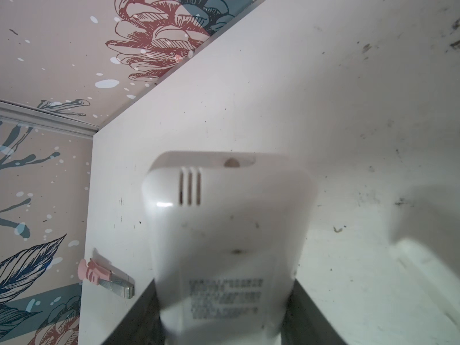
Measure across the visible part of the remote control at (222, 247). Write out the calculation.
Actual size ~ 4.9 cm
Opposite edges: (150, 247), (302, 247)
Size in the image = 302 - 150 = 152 px
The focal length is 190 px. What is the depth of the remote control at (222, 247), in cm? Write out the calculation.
Distance from the camera = focal length * actual size / size in the image = 190 * 4.9 / 152 = 6.1 cm
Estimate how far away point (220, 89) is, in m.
0.280
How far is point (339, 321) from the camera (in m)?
0.161
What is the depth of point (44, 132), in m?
0.585
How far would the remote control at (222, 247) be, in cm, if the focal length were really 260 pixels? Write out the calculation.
Distance from the camera = focal length * actual size / size in the image = 260 * 4.9 / 152 = 8.4 cm
